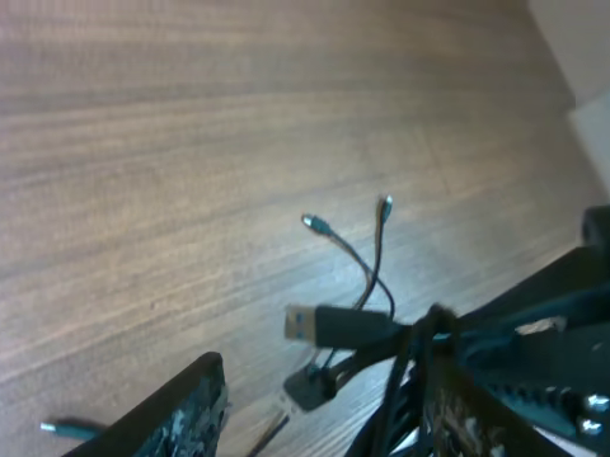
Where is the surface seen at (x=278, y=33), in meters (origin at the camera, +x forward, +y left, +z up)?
(0.403, 0.025, 0.190)

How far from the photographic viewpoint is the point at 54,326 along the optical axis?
0.244 m

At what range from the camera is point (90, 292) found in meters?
0.259

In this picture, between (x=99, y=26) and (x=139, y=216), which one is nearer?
(x=139, y=216)

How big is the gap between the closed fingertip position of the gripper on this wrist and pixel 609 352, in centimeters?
8.5

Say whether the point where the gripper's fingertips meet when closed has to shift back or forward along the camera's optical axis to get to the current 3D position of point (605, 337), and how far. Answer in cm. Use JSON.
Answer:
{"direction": "forward", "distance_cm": 2.1}

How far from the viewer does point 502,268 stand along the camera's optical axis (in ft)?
1.526

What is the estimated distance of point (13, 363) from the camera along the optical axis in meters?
0.231

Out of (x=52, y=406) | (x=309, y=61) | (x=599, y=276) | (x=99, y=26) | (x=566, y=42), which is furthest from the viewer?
(x=566, y=42)

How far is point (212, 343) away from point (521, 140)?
52.3 cm

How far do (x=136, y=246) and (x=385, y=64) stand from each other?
348 millimetres

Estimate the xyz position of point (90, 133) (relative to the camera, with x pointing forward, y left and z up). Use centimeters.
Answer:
(28.8, 14.5, 6.4)

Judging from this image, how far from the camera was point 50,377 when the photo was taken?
236mm

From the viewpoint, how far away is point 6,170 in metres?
0.257

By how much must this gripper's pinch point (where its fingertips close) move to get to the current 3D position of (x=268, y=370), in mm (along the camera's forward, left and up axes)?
(202, 31, -67)

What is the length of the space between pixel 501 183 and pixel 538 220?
0.259 ft

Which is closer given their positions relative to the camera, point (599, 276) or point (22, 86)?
point (599, 276)

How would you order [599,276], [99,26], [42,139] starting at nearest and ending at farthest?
1. [599,276]
2. [42,139]
3. [99,26]

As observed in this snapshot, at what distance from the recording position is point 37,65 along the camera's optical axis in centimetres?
28.5

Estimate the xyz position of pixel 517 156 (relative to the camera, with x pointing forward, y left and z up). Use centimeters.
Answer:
(55.8, -29.9, 10.1)

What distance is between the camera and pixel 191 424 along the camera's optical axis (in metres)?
0.074

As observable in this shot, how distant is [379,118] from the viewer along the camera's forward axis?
0.437m

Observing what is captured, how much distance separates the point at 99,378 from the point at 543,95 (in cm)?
73.2

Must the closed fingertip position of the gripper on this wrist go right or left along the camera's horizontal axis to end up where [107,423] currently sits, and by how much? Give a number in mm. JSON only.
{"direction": "left", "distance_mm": 118}

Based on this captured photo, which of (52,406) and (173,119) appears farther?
(173,119)

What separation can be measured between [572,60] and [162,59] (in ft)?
2.398

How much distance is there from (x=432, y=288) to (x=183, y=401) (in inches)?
14.30
